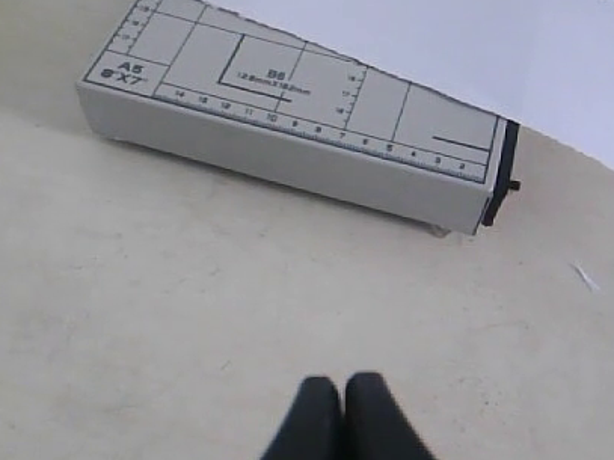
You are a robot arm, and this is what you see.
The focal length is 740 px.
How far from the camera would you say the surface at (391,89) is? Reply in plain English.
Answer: In this image, the depth of the surface at (391,89) is roughly 32.4 centimeters.
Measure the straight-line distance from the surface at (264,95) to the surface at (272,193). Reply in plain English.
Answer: The surface at (264,95) and the surface at (272,193) sit about 4.5 centimeters from each other.
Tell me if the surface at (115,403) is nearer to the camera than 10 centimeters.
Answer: No.
